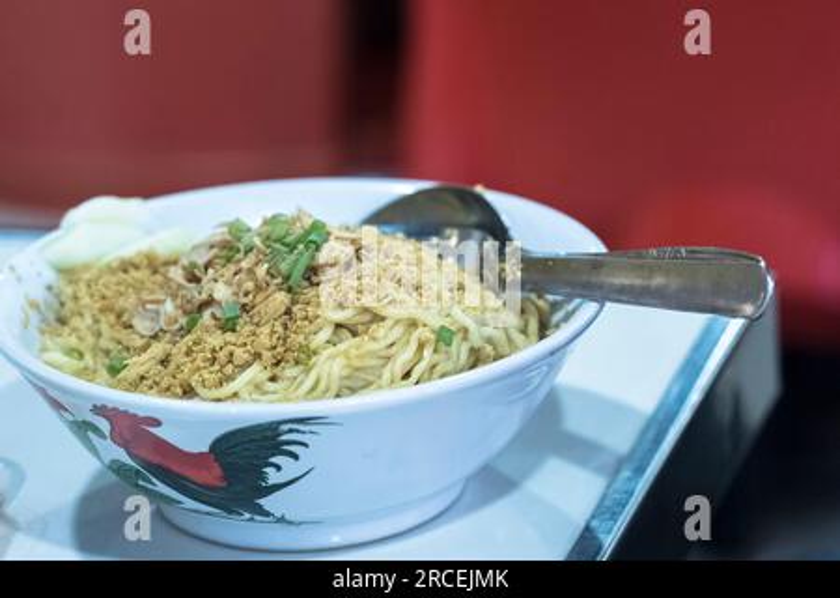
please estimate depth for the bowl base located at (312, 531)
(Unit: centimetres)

The bowl base located at (312, 531) sits about 48.4 centimetres away.

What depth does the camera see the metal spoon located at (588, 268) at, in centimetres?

Close to 50.3 centimetres.

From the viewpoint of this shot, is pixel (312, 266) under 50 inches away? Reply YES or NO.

YES

